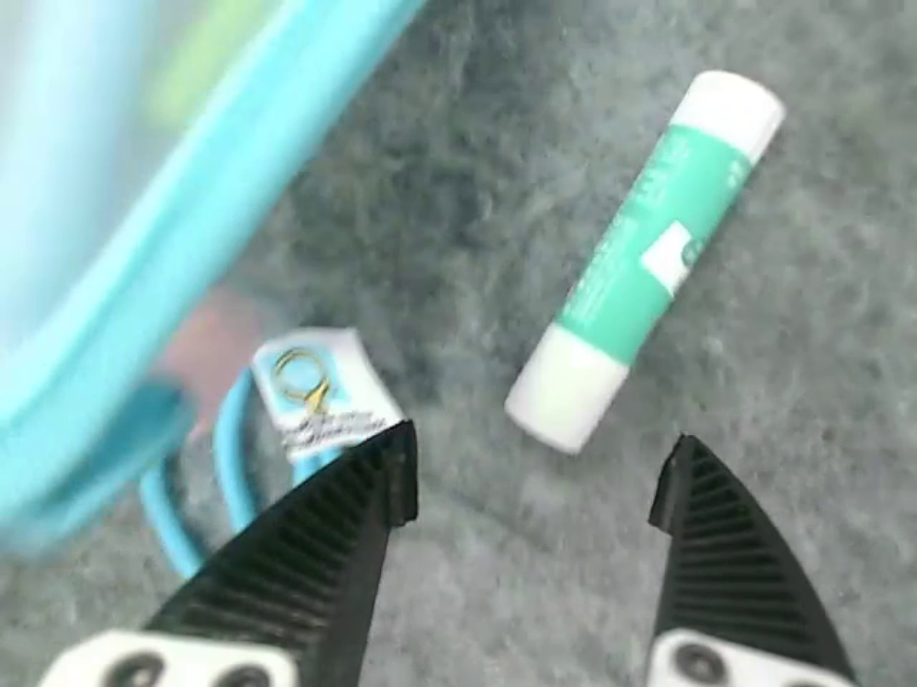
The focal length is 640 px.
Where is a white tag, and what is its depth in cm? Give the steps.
Location: (325, 397)
Edge pixels: (268, 411), (370, 366)
Span in the image = √((370 − 268)² + (411 − 366)²) = 111 px
Real span ≈ 2.5 cm
Distance from the camera = focal length × real span / span in the image = 640 × 2.5 / 111 = 14.4 cm
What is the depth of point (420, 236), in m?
0.15
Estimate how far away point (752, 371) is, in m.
0.16
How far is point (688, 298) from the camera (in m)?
0.15
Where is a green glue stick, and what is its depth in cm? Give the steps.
Location: (727, 118)
Edge pixels: (533, 436), (750, 80)
Span in the image = √((750 − 533)² + (436 − 80)²) = 417 px
Real span ≈ 8.5 cm
Distance from the camera = focal length × real span / span in the image = 640 × 8.5 / 417 = 13.0 cm
